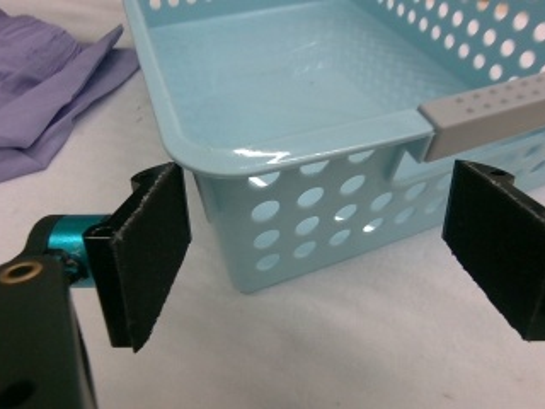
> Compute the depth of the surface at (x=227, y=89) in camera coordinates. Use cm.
25.1 cm.
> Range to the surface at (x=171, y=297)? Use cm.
15.3 cm.
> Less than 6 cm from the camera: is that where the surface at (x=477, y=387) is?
No.
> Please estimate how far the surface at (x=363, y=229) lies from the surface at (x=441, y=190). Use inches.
1.4 in.
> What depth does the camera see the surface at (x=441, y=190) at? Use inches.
5.7 in.
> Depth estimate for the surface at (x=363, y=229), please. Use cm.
14.5 cm.
